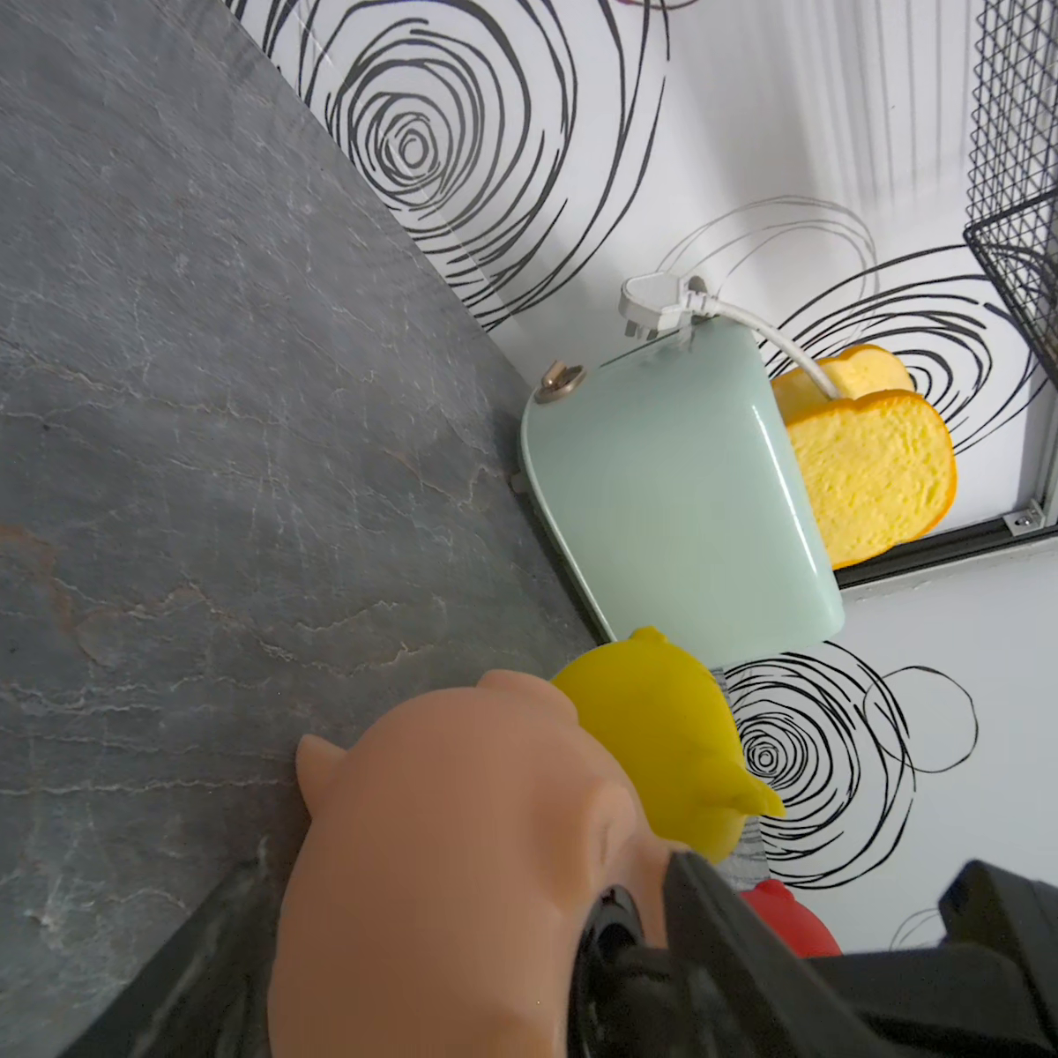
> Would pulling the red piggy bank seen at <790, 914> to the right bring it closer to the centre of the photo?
No.
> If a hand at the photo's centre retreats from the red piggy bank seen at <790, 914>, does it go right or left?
Left.
